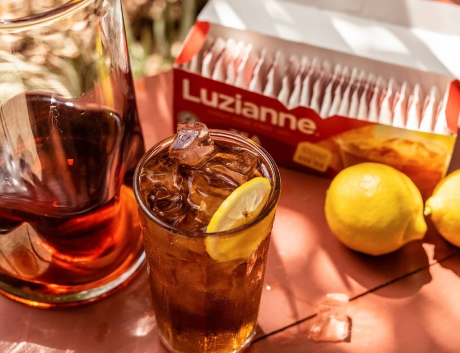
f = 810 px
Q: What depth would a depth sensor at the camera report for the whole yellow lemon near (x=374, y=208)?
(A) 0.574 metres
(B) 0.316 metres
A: (A)
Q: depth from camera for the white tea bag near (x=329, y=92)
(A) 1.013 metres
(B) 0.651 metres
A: (B)
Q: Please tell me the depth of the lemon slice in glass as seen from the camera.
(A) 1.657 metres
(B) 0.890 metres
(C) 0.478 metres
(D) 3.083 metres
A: (C)
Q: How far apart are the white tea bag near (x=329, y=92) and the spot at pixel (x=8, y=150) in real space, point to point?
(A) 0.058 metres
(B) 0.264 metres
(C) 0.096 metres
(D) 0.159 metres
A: (B)
